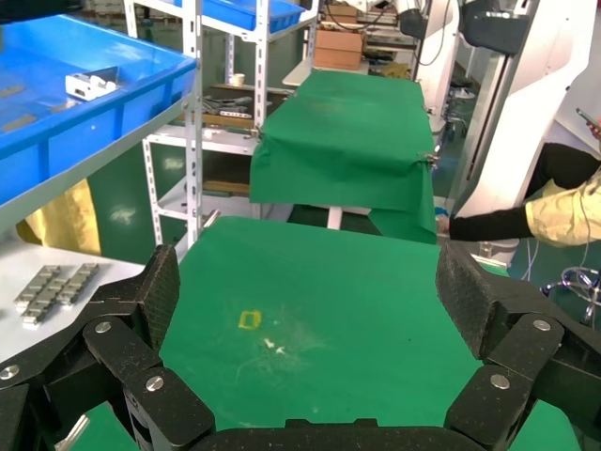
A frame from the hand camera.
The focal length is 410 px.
- is the camera less than 210 millimetres away from the point at <221, 406>
Reply YES or NO.
- NO
- Can you estimate how far the point at <221, 406> is from the point at <546, 412>?
- 351 millimetres
- Tell me how far into the scene the point at <27, 43> sits, measured from the camera.
- 544 millimetres
- Could you tell me how far apart the point at <27, 43> and the point at <182, 317> really are?
- 434 millimetres
- What's the range from the camera to the point at <182, 317>?
- 529 millimetres
- The point at <546, 412> is how far from the camera?
- 450 millimetres
